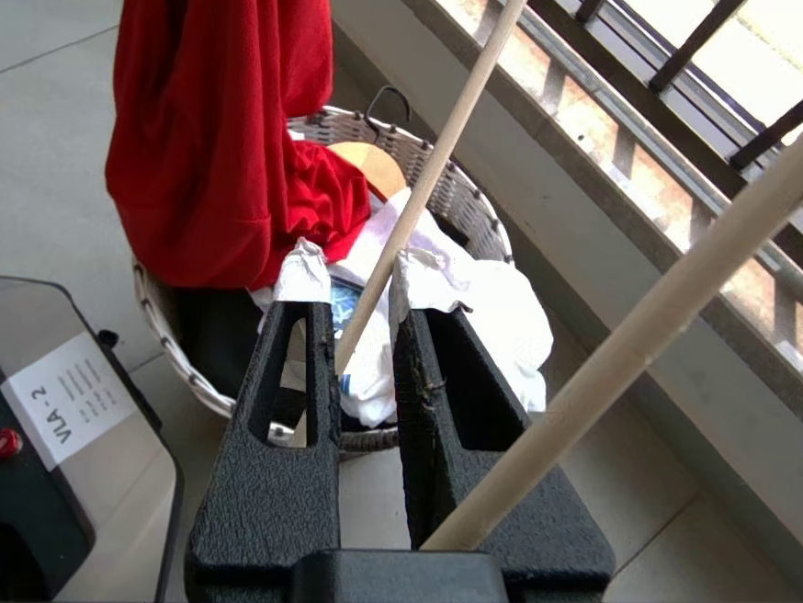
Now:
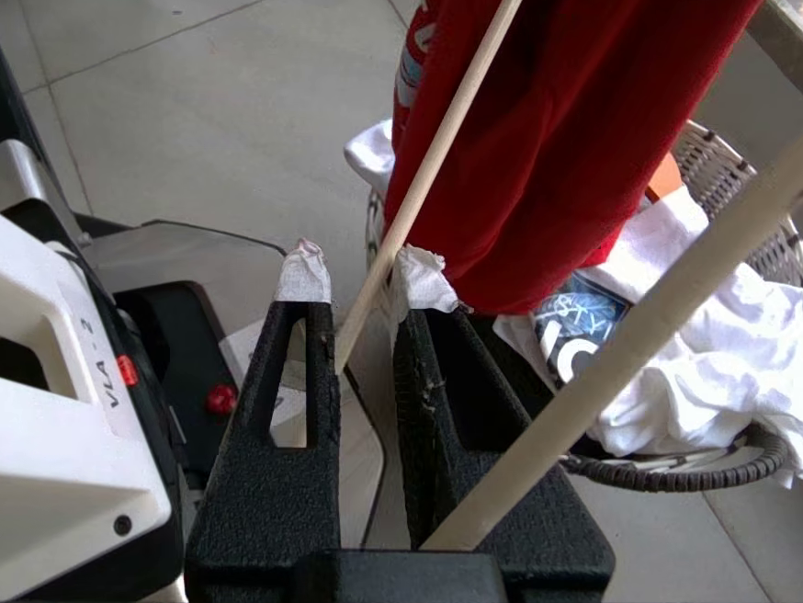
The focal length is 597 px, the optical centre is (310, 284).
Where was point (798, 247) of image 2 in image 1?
[499, 229]
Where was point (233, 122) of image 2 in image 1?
[25, 173]
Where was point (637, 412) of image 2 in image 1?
[381, 384]
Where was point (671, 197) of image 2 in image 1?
[395, 196]
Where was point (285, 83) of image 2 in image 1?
[76, 131]
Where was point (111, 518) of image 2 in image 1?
out of view
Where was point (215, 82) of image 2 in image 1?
[3, 135]
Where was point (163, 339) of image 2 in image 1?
out of view
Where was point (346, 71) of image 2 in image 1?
hidden
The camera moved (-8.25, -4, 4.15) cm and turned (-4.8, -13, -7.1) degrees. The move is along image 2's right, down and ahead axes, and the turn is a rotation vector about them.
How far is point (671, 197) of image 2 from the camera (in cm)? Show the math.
Same point in image 1: (395, 196)
Lens distortion: small
With the camera's turn undone = (395, 196) rotated by (4.8, 13, 7.1) degrees = (557, 158)
Parallax in x = 557 - 671 = -114 px
Pixels from centre = 557 - 310 = 247 px
Depth = (focal length * move right - pixels from centre * move ahead) / parallax = (597 * (-8.25) - 247 * 4.15) / (-114) = (-4925.25 - 1025.05) / (-114) = -5950.3 / (-114) = 52.2 cm
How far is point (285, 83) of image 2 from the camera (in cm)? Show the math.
Same point in image 1: (76, 131)
Lens distortion: small
With the camera's turn undone = (76, 131) rotated by (4.8, 13, 7.1) degrees = (240, 68)
Parallax in x = 240 - 285 = -45 px
Pixels from centre = 240 - 310 = -70 px
Depth = (focal length * move right - pixels from centre * move ahead) / parallax = (597 * (-8.25) - (-70) * 4.15) / (-45) = (-4925.25 - (-290.5)) / (-45) = -4634.75 / (-45) = 103.0 cm
